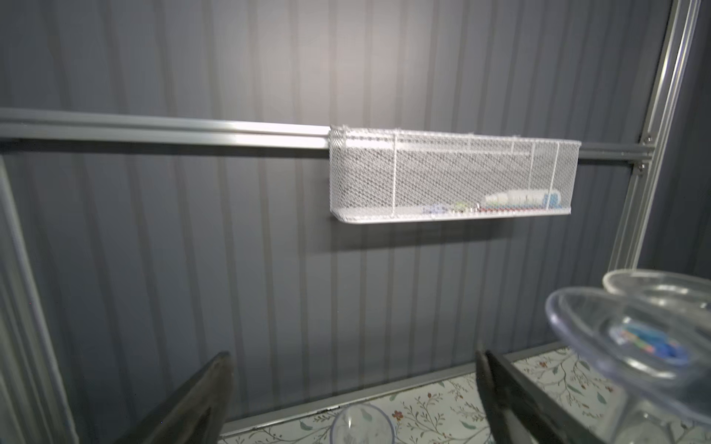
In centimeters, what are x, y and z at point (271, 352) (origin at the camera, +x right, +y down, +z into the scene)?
(-15.5, 22.4, 45.8)

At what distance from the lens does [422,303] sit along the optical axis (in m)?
0.527

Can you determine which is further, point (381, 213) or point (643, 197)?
point (643, 197)

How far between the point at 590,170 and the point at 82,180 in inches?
37.31

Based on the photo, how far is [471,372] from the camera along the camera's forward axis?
0.548 meters

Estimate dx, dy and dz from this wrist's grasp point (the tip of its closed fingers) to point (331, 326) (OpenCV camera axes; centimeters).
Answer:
(-4.6, 13.8, 38.7)

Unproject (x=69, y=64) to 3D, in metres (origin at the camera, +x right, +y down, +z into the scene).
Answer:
(-0.355, -0.183, 0.308)

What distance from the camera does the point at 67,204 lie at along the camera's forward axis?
0.333 meters

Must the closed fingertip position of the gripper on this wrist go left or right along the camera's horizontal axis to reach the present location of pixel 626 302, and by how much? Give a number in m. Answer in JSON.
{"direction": "right", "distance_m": 0.139}

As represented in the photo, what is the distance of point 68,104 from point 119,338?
316 mm

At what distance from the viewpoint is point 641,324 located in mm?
115

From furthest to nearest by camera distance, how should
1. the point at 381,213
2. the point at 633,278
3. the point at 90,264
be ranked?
the point at 90,264, the point at 381,213, the point at 633,278

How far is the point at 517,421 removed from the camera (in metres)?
0.074

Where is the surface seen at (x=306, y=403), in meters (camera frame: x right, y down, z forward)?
(-0.095, 0.327, 0.479)

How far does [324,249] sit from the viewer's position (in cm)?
44.4

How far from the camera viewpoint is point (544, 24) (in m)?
0.467

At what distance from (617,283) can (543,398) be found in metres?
0.173

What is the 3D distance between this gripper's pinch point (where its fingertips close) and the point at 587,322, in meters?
0.110

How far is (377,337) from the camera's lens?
20.27 inches

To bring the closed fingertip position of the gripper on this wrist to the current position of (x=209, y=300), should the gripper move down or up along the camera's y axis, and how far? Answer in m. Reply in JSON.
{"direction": "down", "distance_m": 0.069}

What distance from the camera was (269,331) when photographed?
0.449 meters

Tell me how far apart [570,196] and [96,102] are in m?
0.699

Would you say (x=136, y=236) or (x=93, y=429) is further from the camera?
(x=93, y=429)

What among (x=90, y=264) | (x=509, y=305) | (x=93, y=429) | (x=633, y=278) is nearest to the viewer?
(x=633, y=278)

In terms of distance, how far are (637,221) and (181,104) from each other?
3.274ft

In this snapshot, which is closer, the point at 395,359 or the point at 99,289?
the point at 99,289

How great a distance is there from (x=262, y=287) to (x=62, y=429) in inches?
13.69
